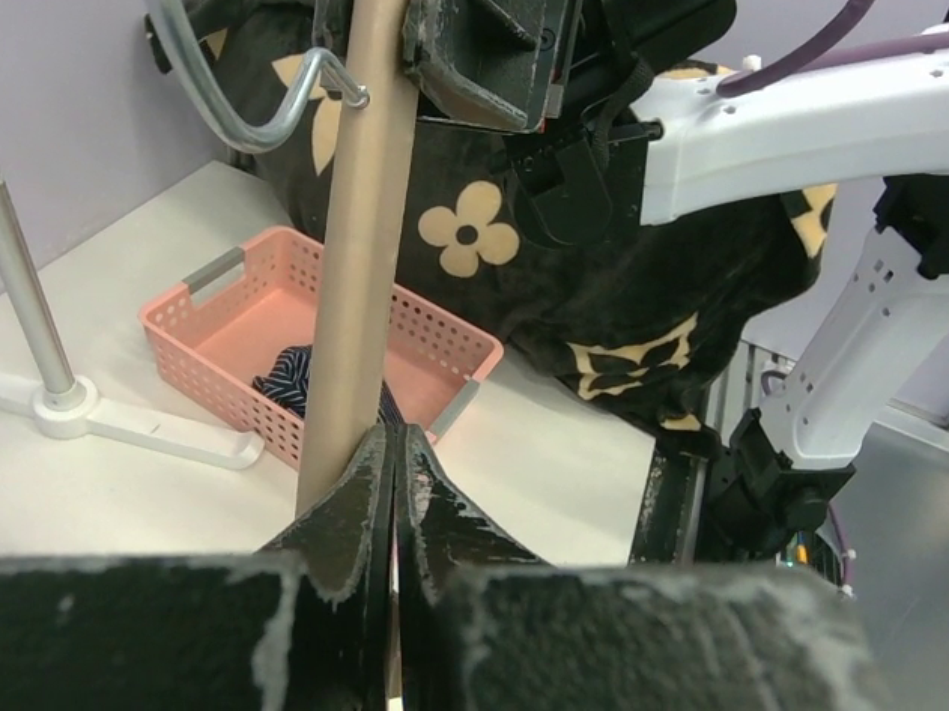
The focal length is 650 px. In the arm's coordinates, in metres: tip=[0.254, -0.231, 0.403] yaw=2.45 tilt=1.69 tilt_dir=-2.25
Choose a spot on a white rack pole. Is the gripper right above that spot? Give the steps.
White rack pole: at (378, 131)
Spot straight below the gripper: below the image
Error right in the image ≈ -0.009 m
Error up in the image ≈ 0.029 m
Image right, in the arm's axes = (cos(yaw), sin(yaw)) = (cos(2.45), sin(2.45)) = (-0.770, 0.638)
Image up, in the arm's axes = (-sin(yaw), cos(yaw)) = (-0.638, -0.770)
Move = error right × image right + error up × image up = -0.009 × (-0.770, 0.638) + 0.029 × (-0.638, -0.770) = (-0.012, -0.028) m
New position = tip + move = (0.254, -0.231) + (-0.012, -0.028) = (0.242, -0.259) m
Length of the move = √((-0.012)² + (-0.028)²) = 0.030 m
Lined up (within 0.02 m)? 0.030 ≥ 0.02, so no
